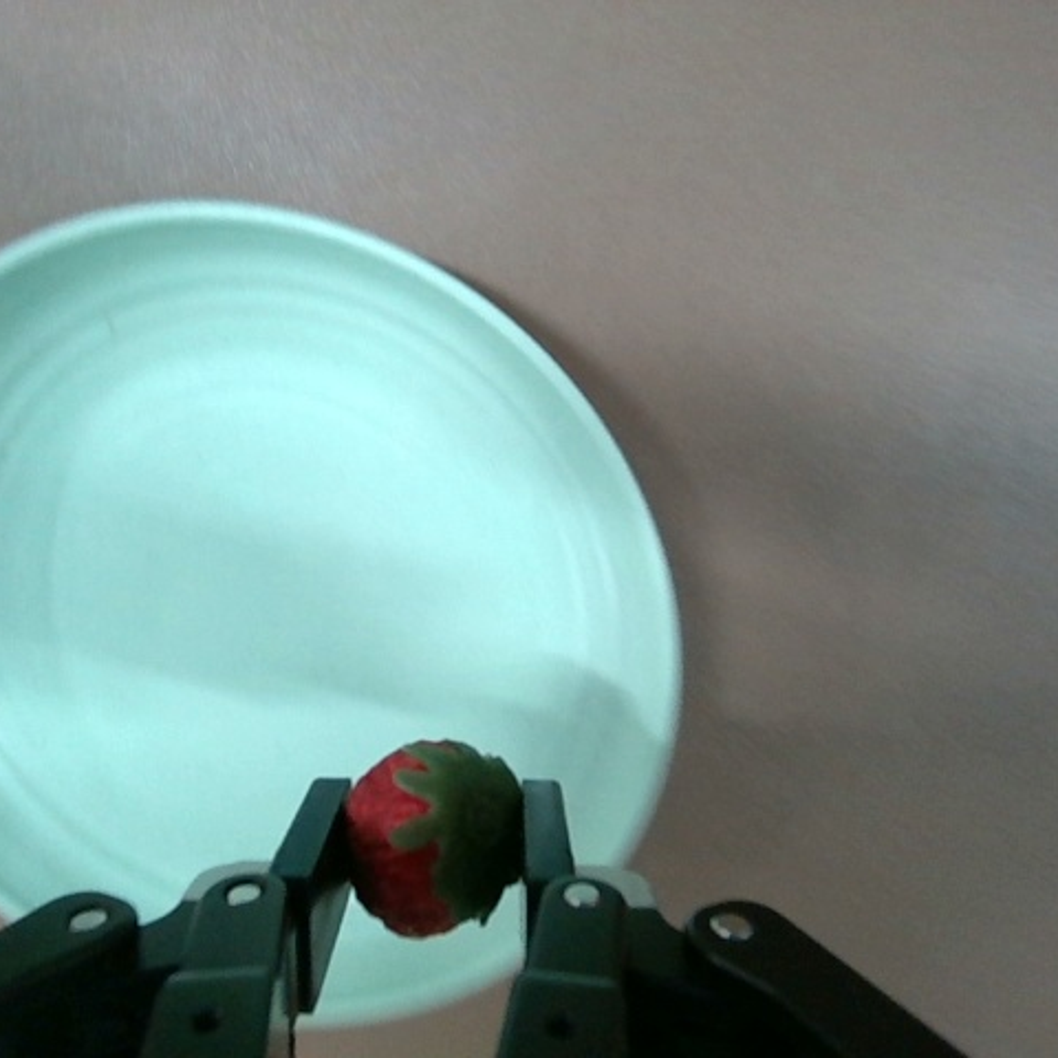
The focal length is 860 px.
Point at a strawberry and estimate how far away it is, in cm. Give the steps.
Position in the image: (433, 838)
Endpoints: (434, 741), (434, 935)
Size in pixels = 935 - 741 = 194 px
Real size ≈ 3.2 cm
Depth = focal length × real size / size in pixels = 860 × 3.2 / 194 = 14.2 cm
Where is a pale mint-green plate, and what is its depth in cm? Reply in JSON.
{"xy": [219, 554], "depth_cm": 21.1}
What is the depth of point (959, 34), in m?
0.168
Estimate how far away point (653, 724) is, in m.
0.187
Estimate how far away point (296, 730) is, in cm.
22.2
